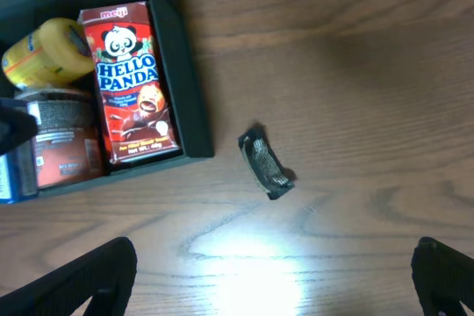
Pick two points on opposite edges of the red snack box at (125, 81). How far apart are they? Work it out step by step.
Real size ≈ 5.4 cm
Edge pixels: (99, 87), (158, 74)
Size in the image = √((158 − 99)² + (87 − 74)²) = 60 px
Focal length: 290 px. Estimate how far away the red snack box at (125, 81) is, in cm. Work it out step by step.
Distance from the camera = focal length × real size / size in the image = 290 × 5.4 / 60 = 26.1 cm
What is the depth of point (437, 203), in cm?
31.6
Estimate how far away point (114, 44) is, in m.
0.26
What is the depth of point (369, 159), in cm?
32.3
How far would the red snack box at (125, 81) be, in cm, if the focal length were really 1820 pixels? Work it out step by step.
Distance from the camera = focal length × real size / size in the image = 1820 × 5.4 / 60 = 163.8 cm
